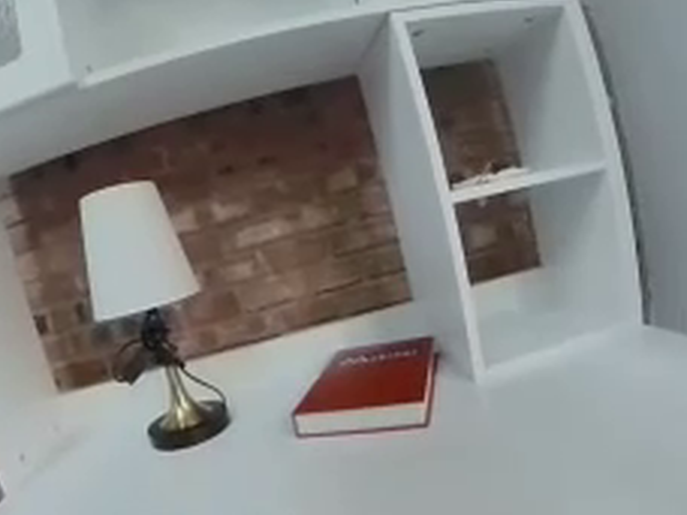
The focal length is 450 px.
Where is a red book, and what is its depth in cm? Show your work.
Position in the image: (369, 387)
Edge pixels: (305, 392), (431, 381)
Span in the image = sqrt((431 - 305)^2 + (392 - 381)^2) = 126 px
Real span: about 17.6 cm
Distance = focal length * real span / span in the image = 450 * 17.6 / 126 = 62.9 cm
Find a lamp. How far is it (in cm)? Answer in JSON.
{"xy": [131, 251], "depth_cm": 59.1}
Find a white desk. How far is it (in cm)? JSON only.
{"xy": [634, 441], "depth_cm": 36.4}
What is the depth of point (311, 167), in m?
0.85
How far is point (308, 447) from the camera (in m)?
0.55
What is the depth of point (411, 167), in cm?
63.0
